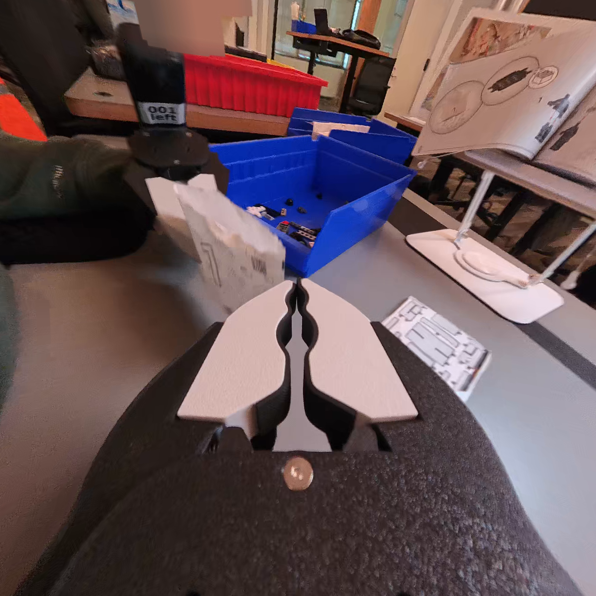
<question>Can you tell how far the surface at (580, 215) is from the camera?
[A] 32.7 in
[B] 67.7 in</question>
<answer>[B] 67.7 in</answer>
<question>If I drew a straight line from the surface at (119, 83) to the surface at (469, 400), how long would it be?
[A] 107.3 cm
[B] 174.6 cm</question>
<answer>[A] 107.3 cm</answer>
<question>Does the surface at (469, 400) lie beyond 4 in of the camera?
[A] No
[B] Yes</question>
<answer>[B] Yes</answer>
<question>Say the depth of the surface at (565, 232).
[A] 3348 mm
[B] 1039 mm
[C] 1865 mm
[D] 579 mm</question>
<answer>[C] 1865 mm</answer>
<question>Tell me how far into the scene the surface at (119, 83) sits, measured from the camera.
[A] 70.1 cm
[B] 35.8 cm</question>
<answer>[A] 70.1 cm</answer>
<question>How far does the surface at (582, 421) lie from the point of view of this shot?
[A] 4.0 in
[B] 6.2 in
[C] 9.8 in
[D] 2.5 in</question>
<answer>[C] 9.8 in</answer>
